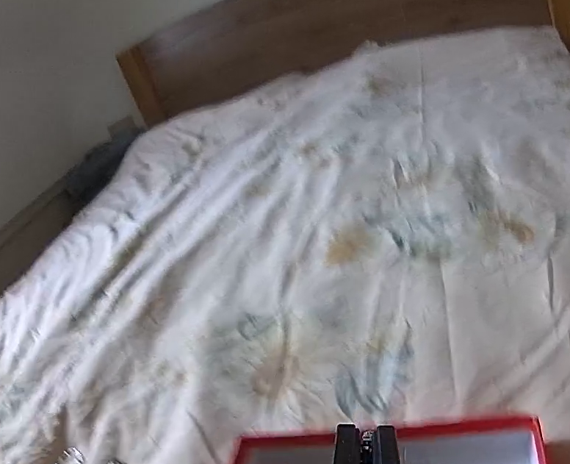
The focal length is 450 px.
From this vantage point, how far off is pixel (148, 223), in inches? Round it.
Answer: 39 inches
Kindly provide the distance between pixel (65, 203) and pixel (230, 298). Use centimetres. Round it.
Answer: 180 centimetres
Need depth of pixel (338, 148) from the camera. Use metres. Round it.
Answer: 0.89 metres
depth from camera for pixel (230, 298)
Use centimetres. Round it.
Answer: 56 centimetres
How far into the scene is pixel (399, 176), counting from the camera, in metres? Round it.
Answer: 0.69 metres
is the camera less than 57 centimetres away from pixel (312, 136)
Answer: No
